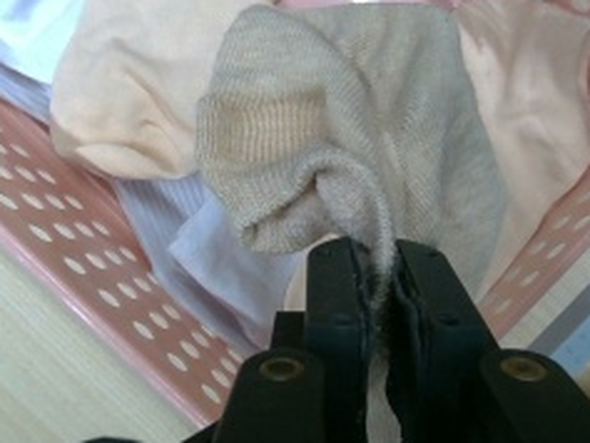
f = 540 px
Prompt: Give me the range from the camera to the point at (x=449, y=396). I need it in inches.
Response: I'd say 3.0 inches.

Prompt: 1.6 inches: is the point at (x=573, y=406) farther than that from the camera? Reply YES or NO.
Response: YES.

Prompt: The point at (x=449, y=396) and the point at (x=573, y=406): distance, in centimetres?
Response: ~1.9 centimetres

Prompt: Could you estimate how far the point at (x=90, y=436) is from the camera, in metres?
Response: The point at (x=90, y=436) sits about 0.244 metres away.

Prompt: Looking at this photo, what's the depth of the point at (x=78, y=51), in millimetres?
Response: It's roughly 227 millimetres from the lens.

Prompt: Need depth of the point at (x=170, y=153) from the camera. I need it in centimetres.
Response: About 22.1 centimetres.

